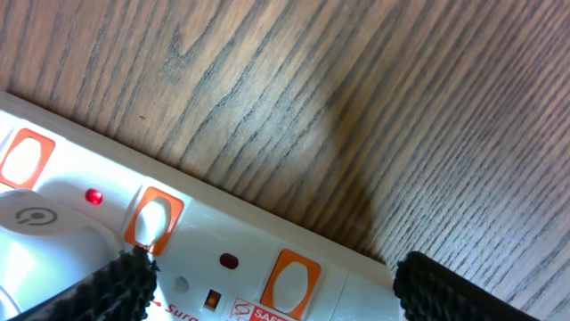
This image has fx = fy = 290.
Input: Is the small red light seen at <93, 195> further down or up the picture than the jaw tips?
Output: up
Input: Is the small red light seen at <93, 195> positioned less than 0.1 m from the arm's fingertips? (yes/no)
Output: yes
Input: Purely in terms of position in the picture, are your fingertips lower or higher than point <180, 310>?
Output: higher
